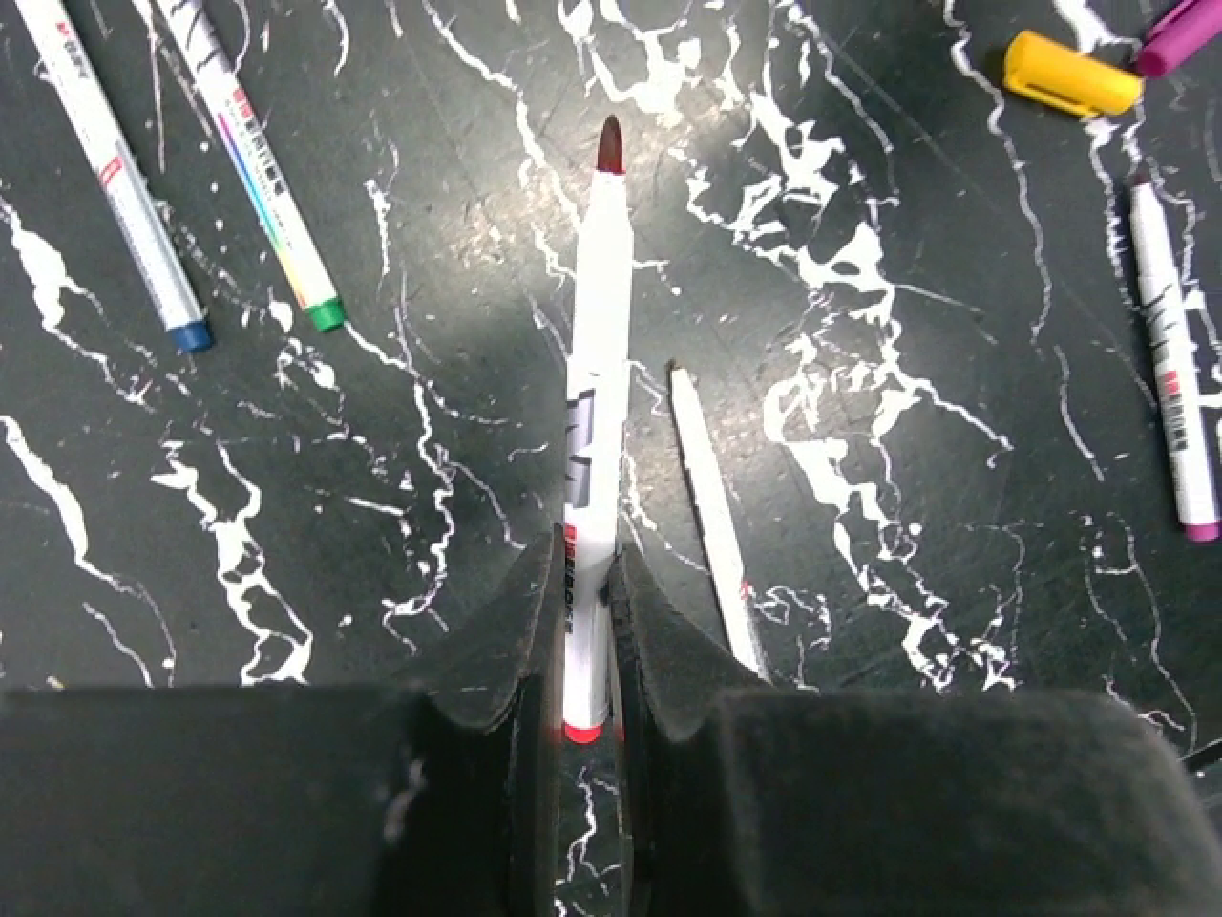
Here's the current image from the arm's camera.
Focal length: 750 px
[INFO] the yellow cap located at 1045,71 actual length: 0.04 m
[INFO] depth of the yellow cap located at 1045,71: 0.22 m
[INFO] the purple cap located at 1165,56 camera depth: 0.23 m
